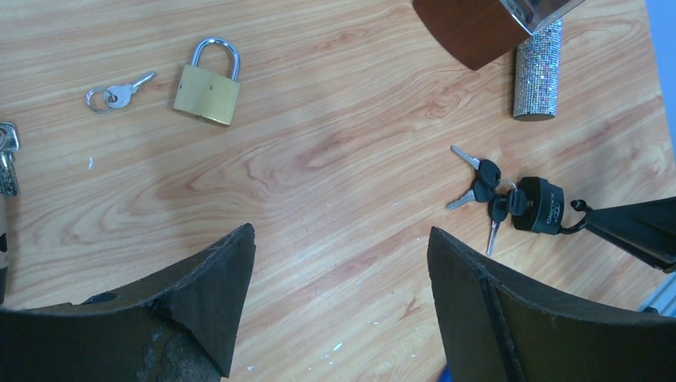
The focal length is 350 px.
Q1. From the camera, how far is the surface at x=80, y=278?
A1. 20.6 cm

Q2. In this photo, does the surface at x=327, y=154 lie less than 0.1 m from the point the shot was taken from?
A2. No

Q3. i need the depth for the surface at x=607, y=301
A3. 44.5 cm

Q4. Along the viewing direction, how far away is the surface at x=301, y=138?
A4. 26.5 cm

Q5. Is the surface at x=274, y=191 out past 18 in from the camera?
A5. No

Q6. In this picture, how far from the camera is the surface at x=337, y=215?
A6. 27.9 cm

